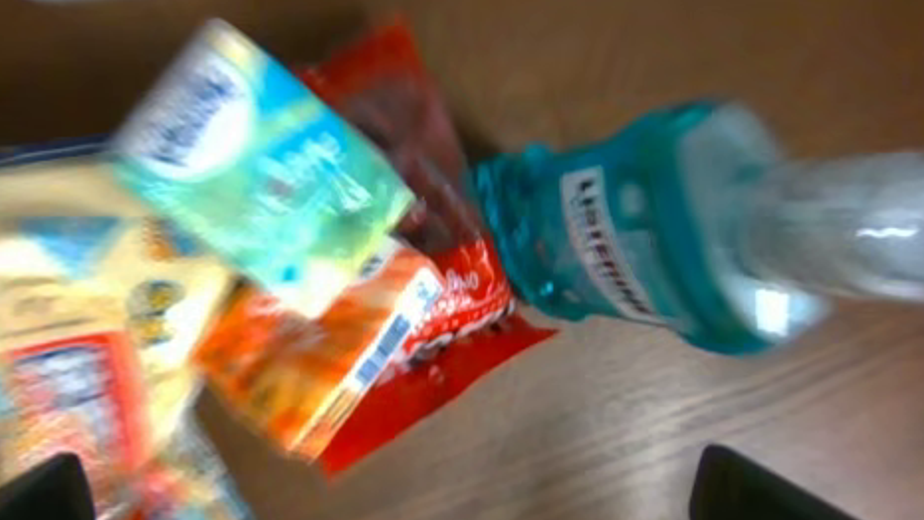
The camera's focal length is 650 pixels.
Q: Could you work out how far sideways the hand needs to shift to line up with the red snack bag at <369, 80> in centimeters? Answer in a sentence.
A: Centering the tool tip on the red snack bag at <369, 80> calls for a sideways translation of 0.9 cm left.
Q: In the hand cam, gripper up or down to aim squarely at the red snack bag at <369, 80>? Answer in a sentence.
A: To point straight at the red snack bag at <369, 80>, the robot's hand shifts in its camera picture up.
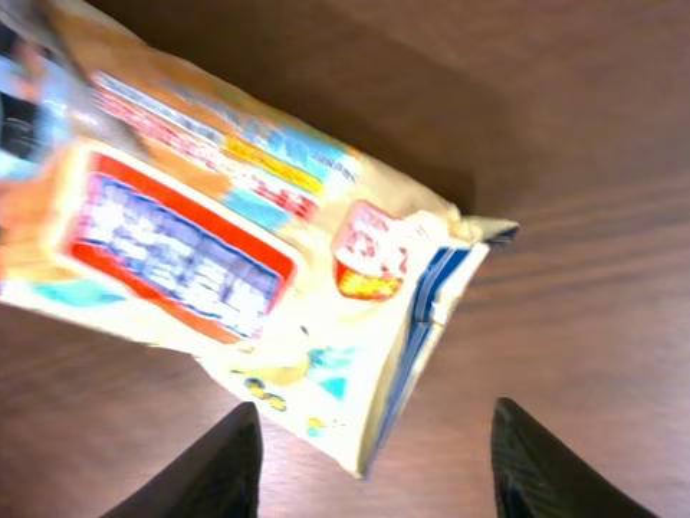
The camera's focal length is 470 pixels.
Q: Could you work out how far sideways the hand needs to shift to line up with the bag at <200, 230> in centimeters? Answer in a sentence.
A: Centering the tool tip on the bag calls for a sideways translation of 5.5 cm left.
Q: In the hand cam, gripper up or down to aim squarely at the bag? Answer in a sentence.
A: To point straight at the bag, the robot's hand shifts in its camera picture up.
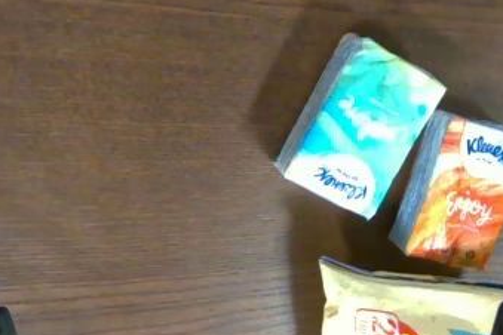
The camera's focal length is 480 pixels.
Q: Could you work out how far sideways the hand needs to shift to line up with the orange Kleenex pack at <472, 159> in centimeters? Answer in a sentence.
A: Centering the tool tip on the orange Kleenex pack at <472, 159> calls for a sideways translation of 10.6 cm right.
